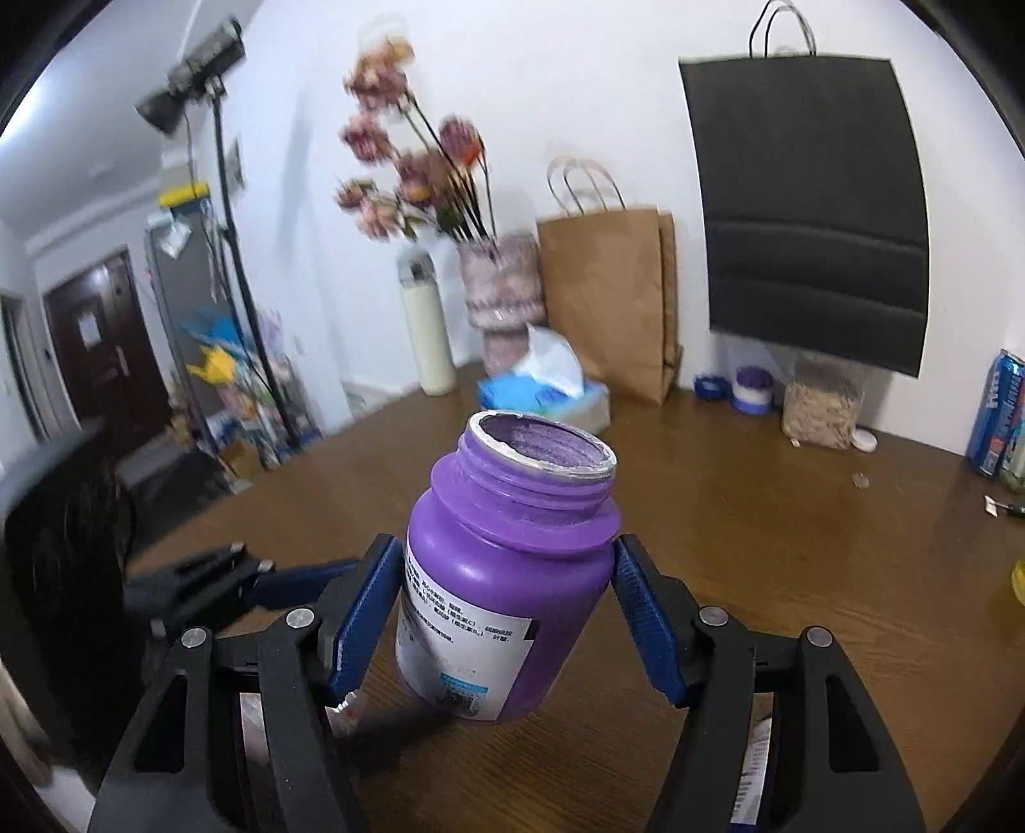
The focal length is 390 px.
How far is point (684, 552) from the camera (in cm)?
28.6
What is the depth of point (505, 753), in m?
0.171
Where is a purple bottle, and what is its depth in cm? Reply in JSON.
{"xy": [514, 527], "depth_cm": 8.7}
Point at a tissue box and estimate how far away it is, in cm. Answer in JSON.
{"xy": [510, 391], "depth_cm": 46.9}
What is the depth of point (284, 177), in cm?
102.3
